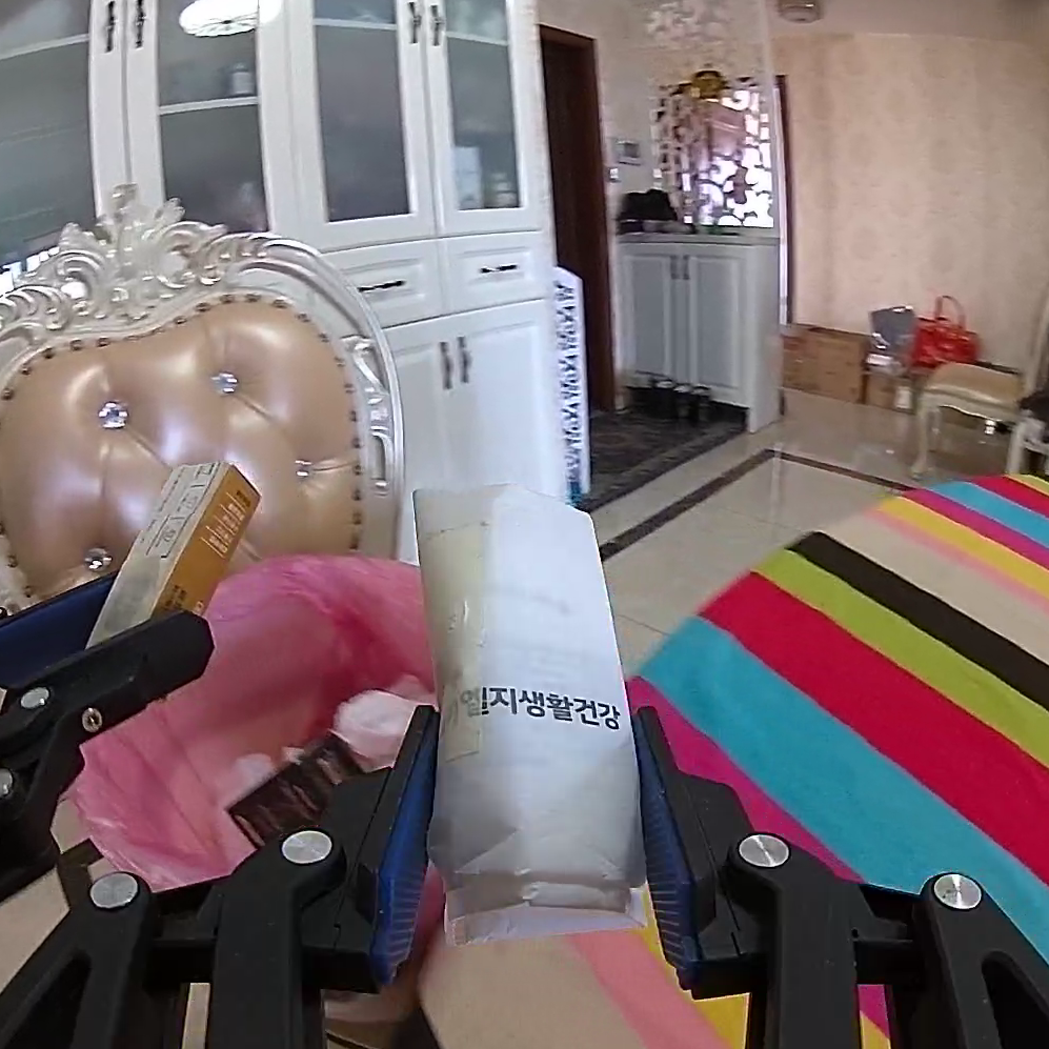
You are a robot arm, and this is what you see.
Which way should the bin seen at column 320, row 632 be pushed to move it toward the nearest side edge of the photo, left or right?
left
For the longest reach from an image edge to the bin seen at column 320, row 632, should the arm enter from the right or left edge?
right
